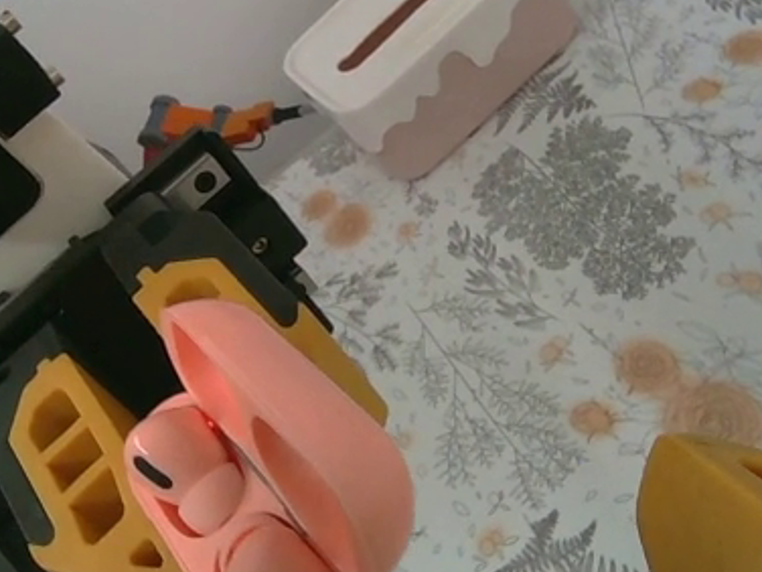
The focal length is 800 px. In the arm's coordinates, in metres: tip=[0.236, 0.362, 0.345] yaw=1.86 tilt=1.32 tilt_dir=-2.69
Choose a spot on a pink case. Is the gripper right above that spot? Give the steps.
Pink case: at (339, 473)
Spot straight below the gripper: (342, 525)
Offset right in the picture: about 0.001 m
Offset up in the picture: about 0.005 m
Picture right, in the arm's axes = (cos(yaw), sin(yaw)) = (cos(1.86), sin(1.86)) = (-0.285, 0.958)
Picture up, in the arm's axes = (-sin(yaw), cos(yaw)) = (-0.958, -0.285)
Move = offset right * picture right + offset up * picture up = 0.001 * (-0.285, 0.958) + 0.005 * (-0.958, -0.285) = (-0.005, 0.000) m
New position = tip + move = (0.236, 0.362) + (-0.005, 0.000) = (0.231, 0.362) m
Distance to move = sqrt((-0.005)^2 + 0.000^2) = 0.005 m
Lined up (within 0.02 m)? 0.005 < 0.02, so yes
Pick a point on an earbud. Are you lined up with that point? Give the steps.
Earbud: at (177, 453)
Spot straight below the gripper: (342, 525)
Offset right in the picture: about -0.031 m
Offset up in the picture: about 0.021 m
Picture right, in the arm's axes = (cos(yaw), sin(yaw)) = (cos(1.86), sin(1.86)) = (-0.285, 0.958)
Picture up, in the arm's axes = (-sin(yaw), cos(yaw)) = (-0.958, -0.285)
Move = offset right * picture right + offset up * picture up = -0.031 * (-0.285, 0.958) + 0.021 * (-0.958, -0.285) = (-0.011, -0.036) m
New position = tip + move = (0.236, 0.362) + (-0.011, -0.036) = (0.225, 0.326) m
Distance to move = sqrt((-0.011)^2 + (-0.036)^2) = 0.038 m
Lined up (within 0.02 m)? 0.038 >= 0.02, so no
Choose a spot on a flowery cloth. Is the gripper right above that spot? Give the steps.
Flowery cloth: at (671, 244)
Spot straight below the gripper: (342, 525)
Offset right in the picture: about 0.057 m
Offset up in the picture: about 0.254 m
Picture right, in the arm's axes = (cos(yaw), sin(yaw)) = (cos(1.86), sin(1.86)) = (-0.285, 0.958)
Picture up, in the arm's axes = (-sin(yaw), cos(yaw)) = (-0.958, -0.285)
Move = offset right * picture right + offset up * picture up = 0.057 * (-0.285, 0.958) + 0.254 * (-0.958, -0.285) = (-0.260, -0.018) m
New position = tip + move = (0.236, 0.362) + (-0.260, -0.018) = (-0.024, 0.344) m
Distance to move = sqrt((-0.260)^2 + (-0.018)^2) = 0.261 m
Lined up (within 0.02 m)? 0.261 >= 0.02, so no
